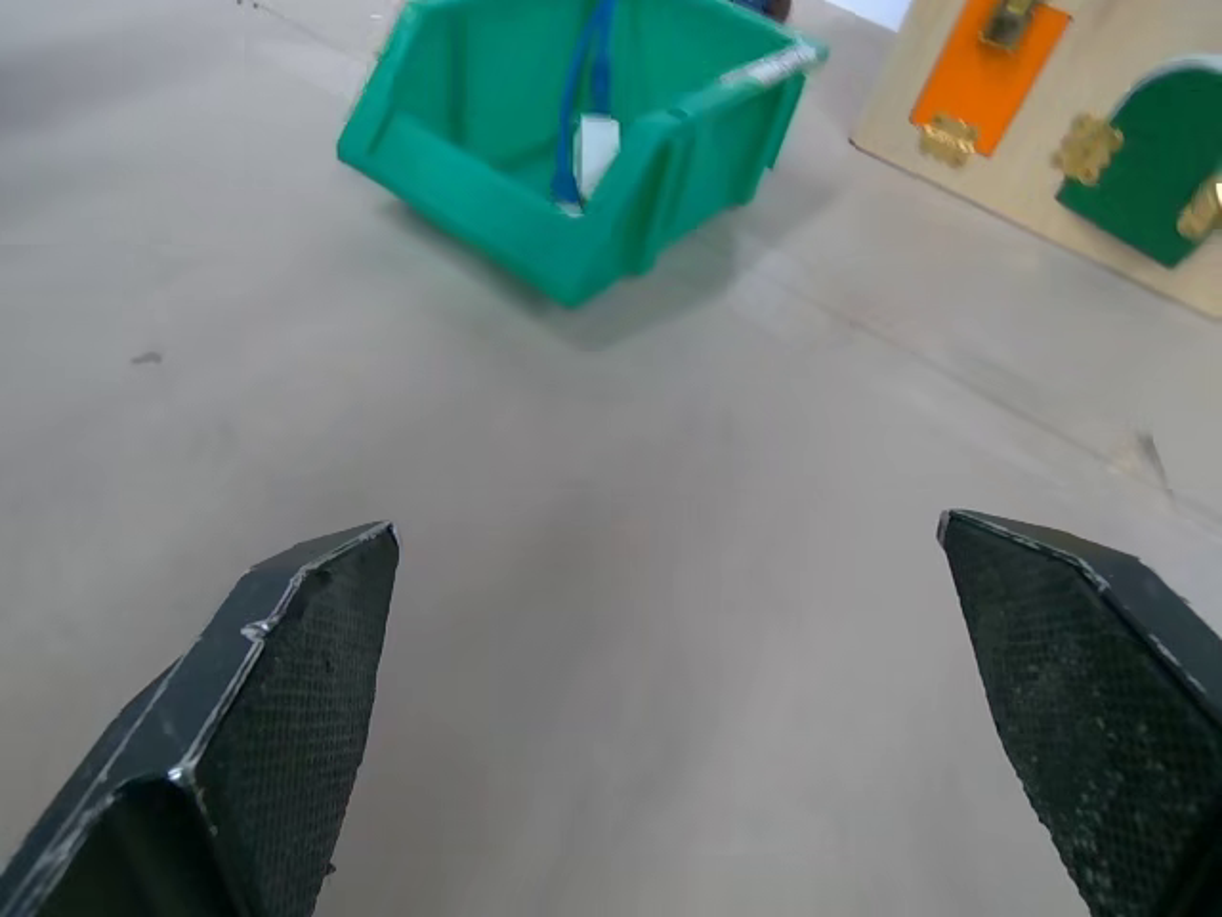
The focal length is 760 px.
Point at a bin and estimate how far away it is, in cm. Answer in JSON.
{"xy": [556, 239], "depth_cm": 26.6}
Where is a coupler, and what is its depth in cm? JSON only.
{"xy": [594, 142], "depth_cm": 32.5}
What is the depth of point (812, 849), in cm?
17.0
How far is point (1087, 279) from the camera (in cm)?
39.0
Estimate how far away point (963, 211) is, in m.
0.41
